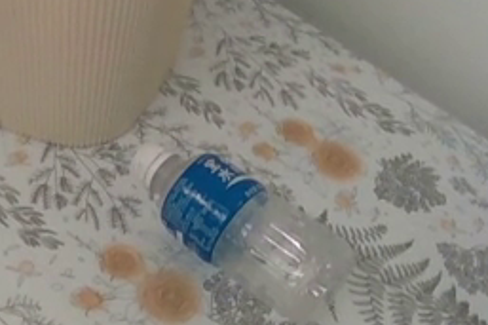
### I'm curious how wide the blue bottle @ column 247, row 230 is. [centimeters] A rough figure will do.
6 cm

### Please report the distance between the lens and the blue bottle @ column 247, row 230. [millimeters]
480 mm

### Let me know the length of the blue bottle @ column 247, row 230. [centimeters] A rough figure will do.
16 cm

